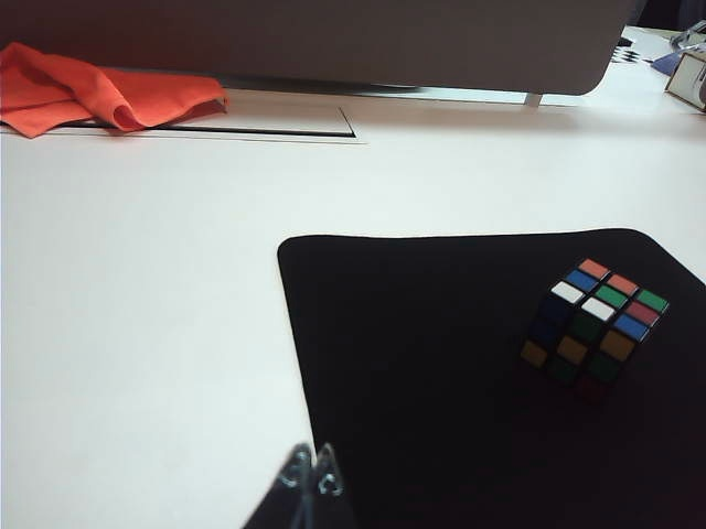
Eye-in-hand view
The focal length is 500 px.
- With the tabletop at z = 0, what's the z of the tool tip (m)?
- 0.150m
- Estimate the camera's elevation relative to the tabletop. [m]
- 0.239m
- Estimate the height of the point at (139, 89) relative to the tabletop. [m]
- 0.019m
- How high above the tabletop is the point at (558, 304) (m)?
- 0.055m
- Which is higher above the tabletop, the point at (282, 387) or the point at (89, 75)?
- the point at (89, 75)
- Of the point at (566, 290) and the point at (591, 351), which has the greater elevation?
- the point at (566, 290)
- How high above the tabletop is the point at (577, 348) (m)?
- 0.035m
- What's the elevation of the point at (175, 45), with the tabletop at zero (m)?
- 0.052m
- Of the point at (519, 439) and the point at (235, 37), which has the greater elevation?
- the point at (235, 37)
